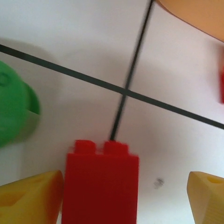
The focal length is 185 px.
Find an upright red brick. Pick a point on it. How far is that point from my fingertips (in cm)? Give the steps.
Where the fingertips would meet: at (125, 180), depth: about 9.4 cm
Upright red brick: at (101, 182), depth: about 8.1 cm
Forward = object depth - fingertip depth = 8.1 - 9.4 = -1.3 cm
Right of the fingertips: about -1.1 cm
Down from the fingertips: about -0.4 cm
Total distance = sqrt(forward^2 + right^2 + down^2) = sqrt((-1.3)^2 + (-1.1)^2 + (-0.4)^2) = 1.7 cm
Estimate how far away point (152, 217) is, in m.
0.113
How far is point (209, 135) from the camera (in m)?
0.129
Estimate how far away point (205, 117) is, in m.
0.130
